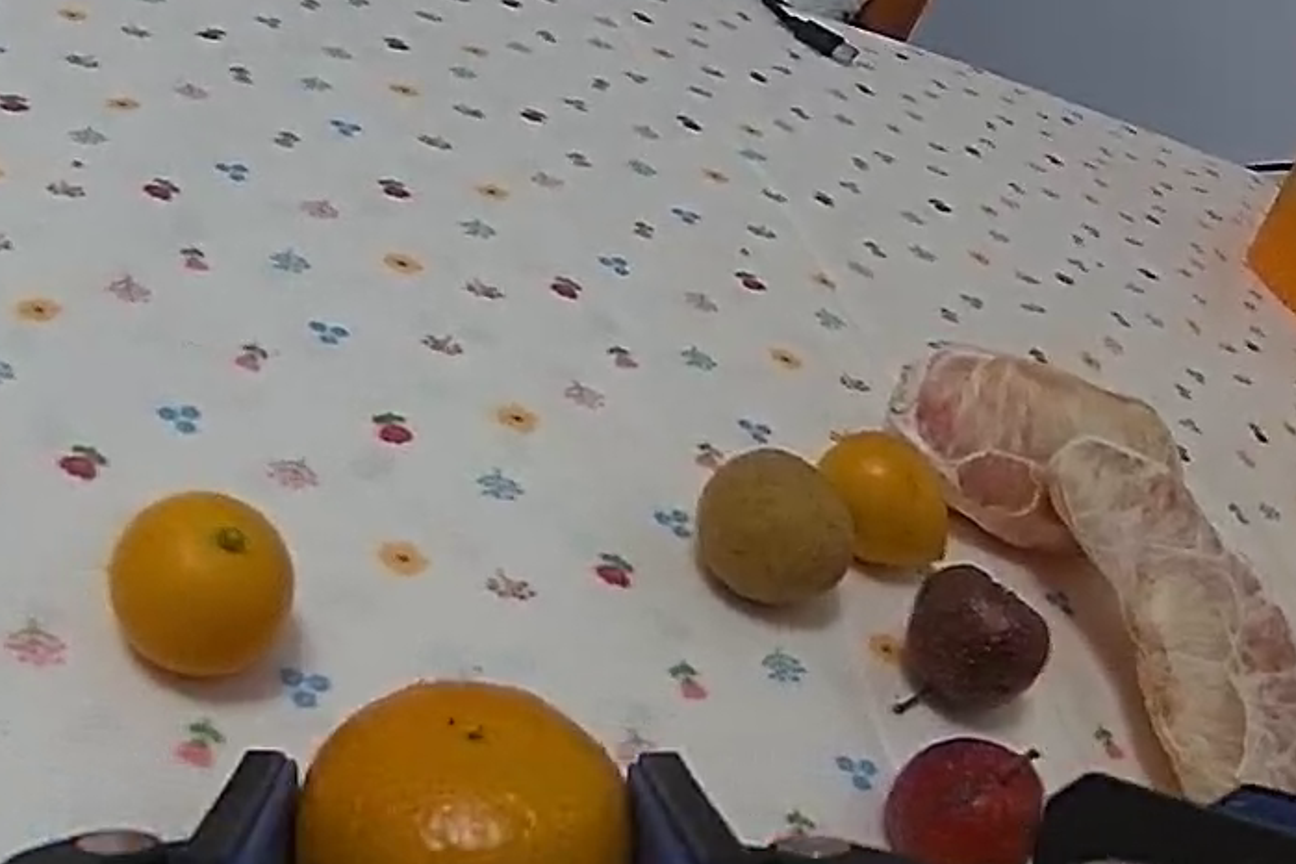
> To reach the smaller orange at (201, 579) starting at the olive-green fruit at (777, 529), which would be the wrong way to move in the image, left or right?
right
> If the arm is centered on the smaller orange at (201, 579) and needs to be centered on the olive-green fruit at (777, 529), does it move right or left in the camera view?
right
